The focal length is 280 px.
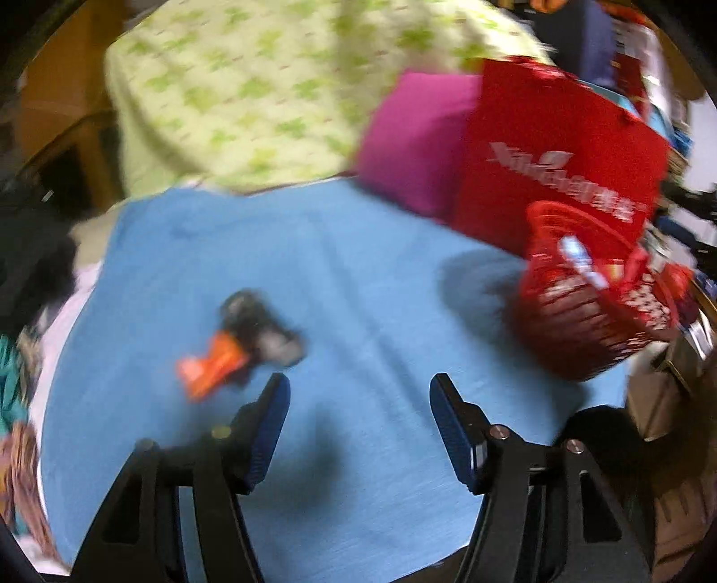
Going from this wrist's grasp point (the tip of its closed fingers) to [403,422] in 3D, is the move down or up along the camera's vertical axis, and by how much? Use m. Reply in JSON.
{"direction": "down", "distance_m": 0.067}

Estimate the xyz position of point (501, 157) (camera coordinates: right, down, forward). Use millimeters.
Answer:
(216, -225, 326)

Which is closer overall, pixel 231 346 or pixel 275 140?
pixel 231 346

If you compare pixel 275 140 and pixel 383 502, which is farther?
pixel 275 140

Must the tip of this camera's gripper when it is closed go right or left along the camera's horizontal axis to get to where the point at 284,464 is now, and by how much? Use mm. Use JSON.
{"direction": "left", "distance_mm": 61}

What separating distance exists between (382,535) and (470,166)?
486 mm

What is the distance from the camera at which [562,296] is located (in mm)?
206

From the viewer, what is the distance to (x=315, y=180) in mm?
786

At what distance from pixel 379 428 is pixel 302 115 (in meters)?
0.97

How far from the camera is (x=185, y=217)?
52.8 centimetres

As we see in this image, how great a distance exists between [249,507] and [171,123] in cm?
101.2

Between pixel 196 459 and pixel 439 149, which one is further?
pixel 439 149

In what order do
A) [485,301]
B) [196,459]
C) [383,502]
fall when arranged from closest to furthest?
[196,459]
[383,502]
[485,301]

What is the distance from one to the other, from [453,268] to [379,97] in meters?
0.66

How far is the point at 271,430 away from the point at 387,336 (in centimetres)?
21.7

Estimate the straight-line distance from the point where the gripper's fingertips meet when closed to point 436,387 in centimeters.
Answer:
3.9

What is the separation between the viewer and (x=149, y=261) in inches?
17.34

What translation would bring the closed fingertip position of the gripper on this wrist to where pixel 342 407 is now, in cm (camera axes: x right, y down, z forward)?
(-1.3, 5.6, 10.8)

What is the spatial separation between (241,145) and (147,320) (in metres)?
0.68

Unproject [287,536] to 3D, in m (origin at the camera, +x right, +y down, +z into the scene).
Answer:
(-0.054, 0.175, 0.150)

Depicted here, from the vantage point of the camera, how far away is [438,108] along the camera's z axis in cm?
42.2

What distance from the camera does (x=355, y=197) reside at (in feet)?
2.00

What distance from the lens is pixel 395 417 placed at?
0.23 m

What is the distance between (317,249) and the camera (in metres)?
0.42

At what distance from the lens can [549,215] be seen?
0.28m

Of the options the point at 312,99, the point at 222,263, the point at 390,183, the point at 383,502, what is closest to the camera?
the point at 383,502

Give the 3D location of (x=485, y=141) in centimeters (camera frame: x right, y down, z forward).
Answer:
(19.4, -25.1, 33.0)
